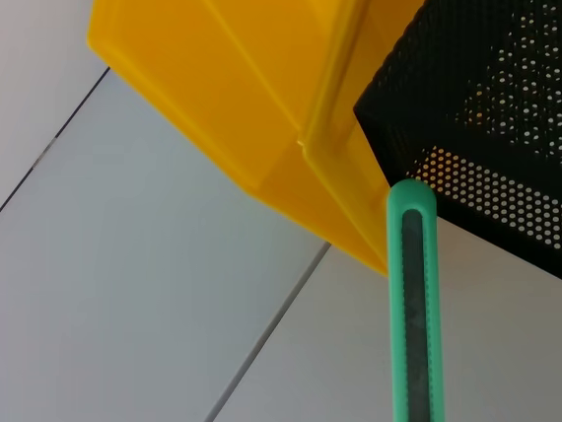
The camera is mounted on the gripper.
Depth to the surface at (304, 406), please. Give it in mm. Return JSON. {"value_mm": 421}
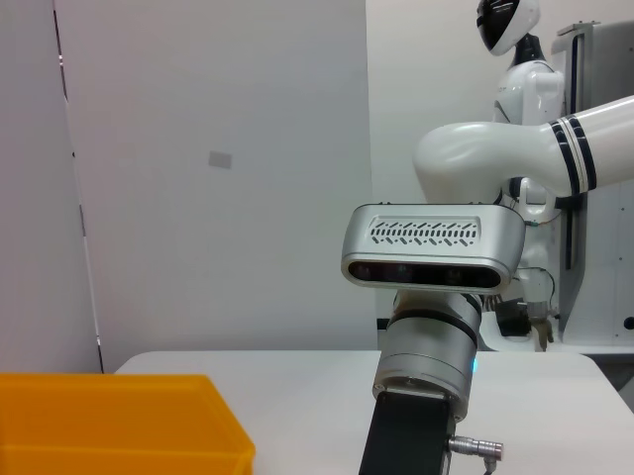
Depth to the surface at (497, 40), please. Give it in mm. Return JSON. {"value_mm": 1982}
